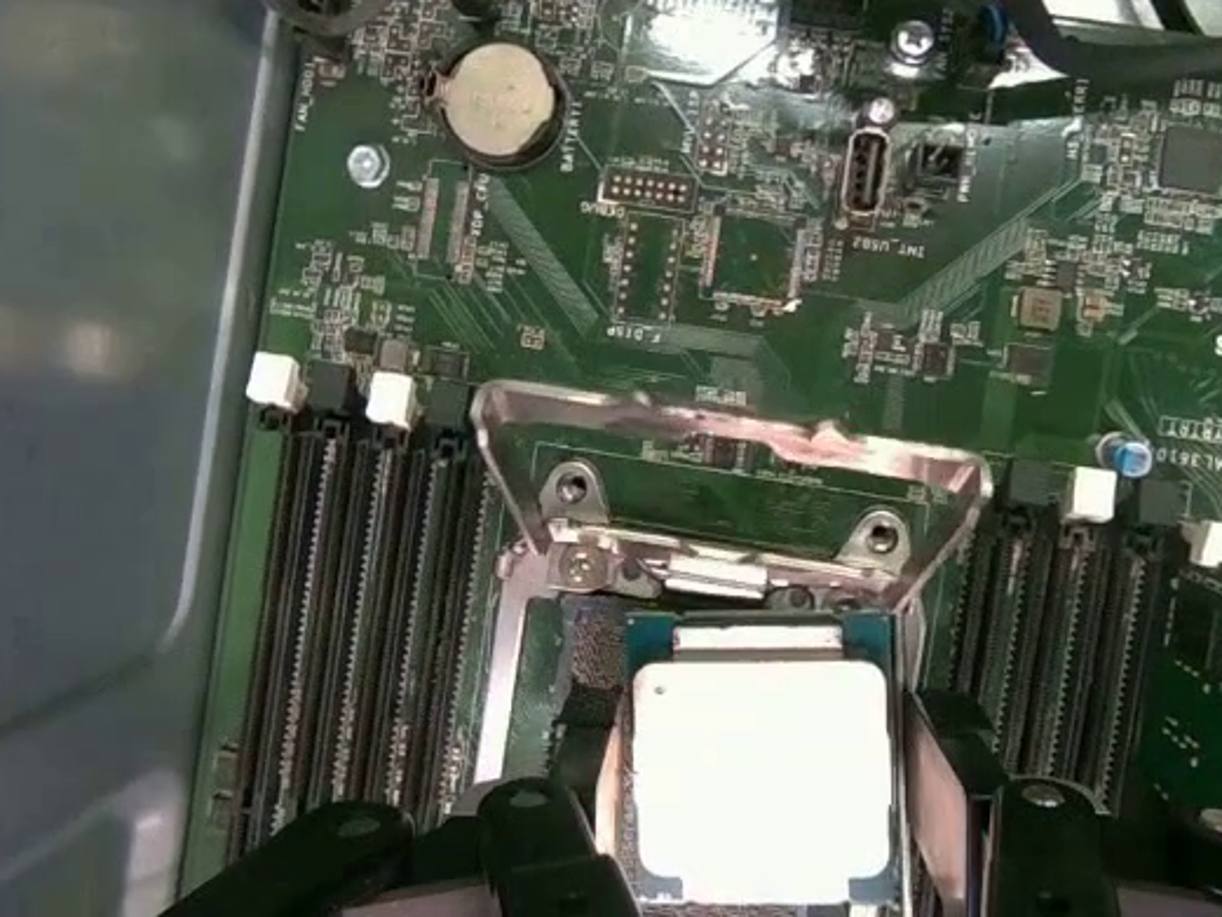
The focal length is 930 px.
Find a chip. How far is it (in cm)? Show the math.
Position in the image: (1195, 153)
Opposite edges: (1188, 190), (1197, 127)
Span in pixels = sqrt((1197 - 1188)**2 + (190 - 127)**2) = 64 px
True span ~ 1.1 cm
Depth = focal length * true span / span in pixels = 930 * 1.1 / 64 = 16.0 cm
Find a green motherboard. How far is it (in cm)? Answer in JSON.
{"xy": [1204, 270], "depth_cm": 16.5}
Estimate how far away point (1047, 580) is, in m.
0.163
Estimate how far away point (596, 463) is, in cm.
17.1
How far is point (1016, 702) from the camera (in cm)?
16.5
